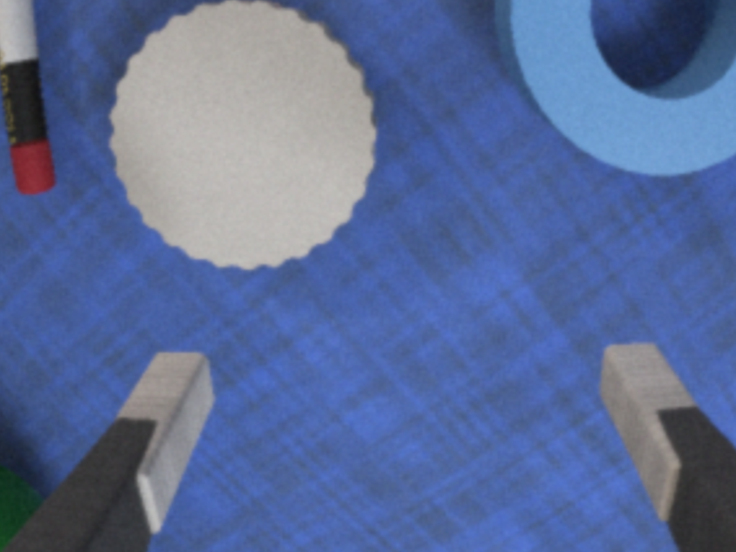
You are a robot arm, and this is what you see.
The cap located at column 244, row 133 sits 5.1 inches from the camera.
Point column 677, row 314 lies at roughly 6.1 inches from the camera.
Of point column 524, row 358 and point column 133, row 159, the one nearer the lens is point column 133, row 159.
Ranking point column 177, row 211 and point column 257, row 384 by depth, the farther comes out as point column 257, row 384.
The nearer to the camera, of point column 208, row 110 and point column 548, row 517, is point column 208, row 110.
